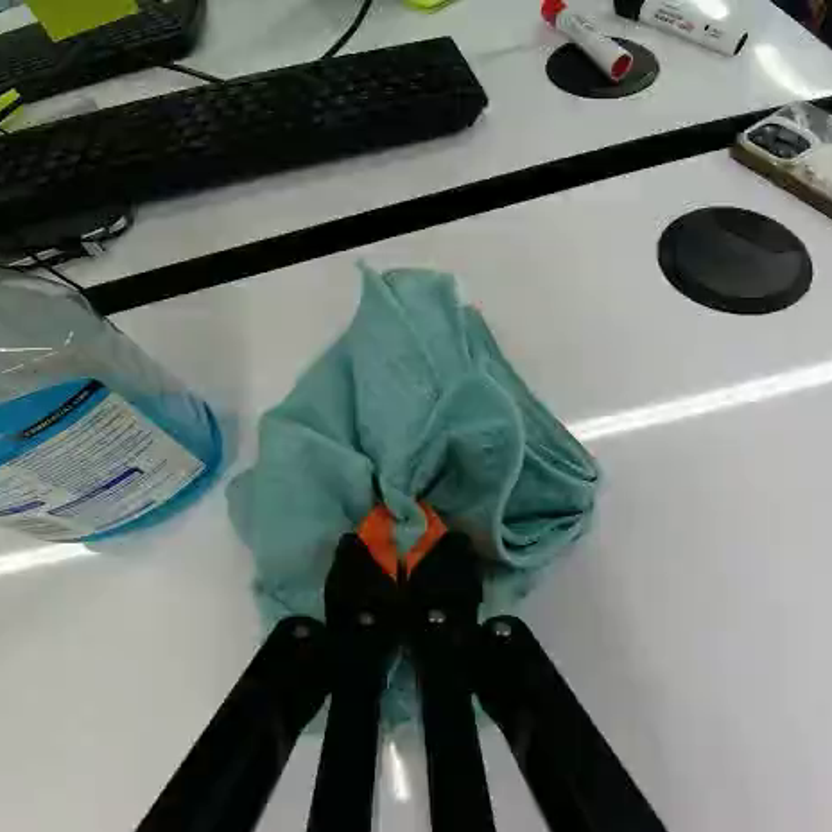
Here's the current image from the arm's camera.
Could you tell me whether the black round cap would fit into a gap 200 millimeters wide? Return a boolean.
True

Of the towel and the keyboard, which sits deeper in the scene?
The keyboard

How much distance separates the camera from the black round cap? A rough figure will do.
~267 millimeters

